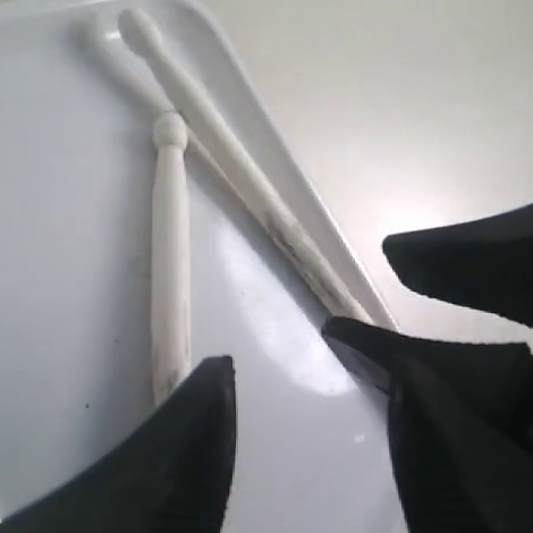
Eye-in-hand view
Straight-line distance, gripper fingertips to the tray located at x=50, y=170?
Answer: 135 mm
